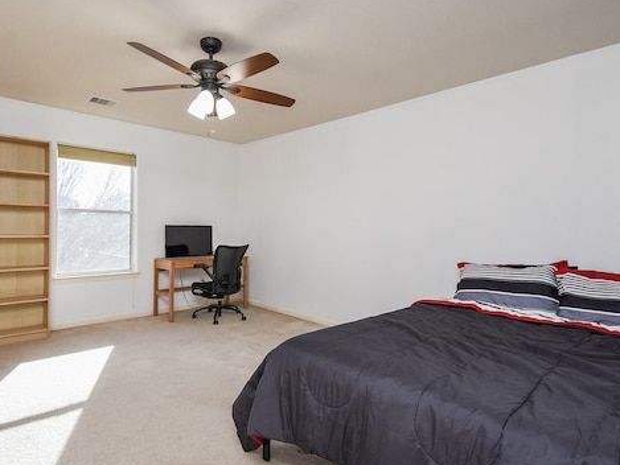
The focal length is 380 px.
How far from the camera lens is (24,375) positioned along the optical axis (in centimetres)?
274

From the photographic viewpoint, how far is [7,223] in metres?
3.62

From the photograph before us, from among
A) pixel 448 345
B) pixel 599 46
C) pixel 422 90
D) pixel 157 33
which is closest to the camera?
pixel 448 345

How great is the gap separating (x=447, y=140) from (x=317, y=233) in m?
1.82

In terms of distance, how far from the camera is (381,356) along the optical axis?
177 cm

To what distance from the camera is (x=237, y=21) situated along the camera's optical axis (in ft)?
7.60

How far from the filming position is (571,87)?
10.1ft

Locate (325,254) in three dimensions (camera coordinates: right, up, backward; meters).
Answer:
(0.17, -0.27, -4.69)

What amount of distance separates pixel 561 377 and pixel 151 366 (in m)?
2.85

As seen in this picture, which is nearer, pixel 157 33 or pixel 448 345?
pixel 448 345

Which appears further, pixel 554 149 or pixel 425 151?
pixel 425 151

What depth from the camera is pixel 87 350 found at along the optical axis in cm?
337

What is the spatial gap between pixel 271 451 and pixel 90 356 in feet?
7.09

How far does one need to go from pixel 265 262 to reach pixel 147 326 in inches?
73.7

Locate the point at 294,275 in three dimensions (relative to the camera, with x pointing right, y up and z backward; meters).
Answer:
(-0.24, -0.58, -5.06)

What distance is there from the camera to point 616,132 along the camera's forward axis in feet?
9.58

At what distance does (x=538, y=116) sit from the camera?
322 centimetres

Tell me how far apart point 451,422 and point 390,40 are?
7.78 feet

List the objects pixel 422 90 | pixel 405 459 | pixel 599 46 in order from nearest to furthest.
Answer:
pixel 405 459
pixel 599 46
pixel 422 90

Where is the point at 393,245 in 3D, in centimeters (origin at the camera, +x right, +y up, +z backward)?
(84, -13, -405)

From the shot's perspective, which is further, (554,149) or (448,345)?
(554,149)

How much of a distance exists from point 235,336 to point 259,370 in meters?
2.16

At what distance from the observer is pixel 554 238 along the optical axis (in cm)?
314
